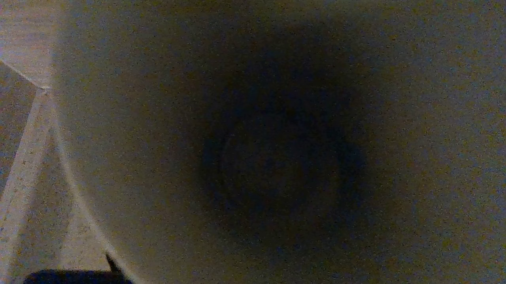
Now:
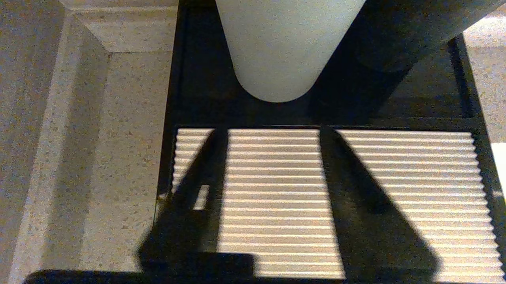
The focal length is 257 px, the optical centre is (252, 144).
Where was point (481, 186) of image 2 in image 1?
out of view
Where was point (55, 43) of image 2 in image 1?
[18, 131]
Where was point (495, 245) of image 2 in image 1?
out of view
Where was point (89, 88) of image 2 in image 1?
[58, 175]
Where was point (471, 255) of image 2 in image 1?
out of view
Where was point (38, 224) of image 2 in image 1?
out of view
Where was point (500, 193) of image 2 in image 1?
out of view
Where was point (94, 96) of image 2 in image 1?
[65, 183]
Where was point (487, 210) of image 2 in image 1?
out of view
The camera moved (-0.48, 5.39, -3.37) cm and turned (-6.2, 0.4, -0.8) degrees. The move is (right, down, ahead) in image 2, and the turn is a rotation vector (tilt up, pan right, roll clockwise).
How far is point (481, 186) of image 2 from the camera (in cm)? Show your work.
Same point in image 1: out of view, so can't triangulate
Estimated depth ~ 16.7 cm
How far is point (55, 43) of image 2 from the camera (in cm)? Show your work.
Same point in image 1: (18, 131)
Lens distortion: small
With the camera's turn undone = (18, 131) rotated by (6.2, -0.4, 0.8) degrees = (12, 99)
Disparity in y = 99 - 43 = 56 px
Pixels from centre = 99 - 144 = -45 px
Depth = (focal length * move down - pixels from centre * move ahead) / disparity = (257 * 5.39 - (-45) * (-3.37)) / 56 = (1385.23 - 151.65) / 56 = 1233.58 / 56 = 22.0 cm
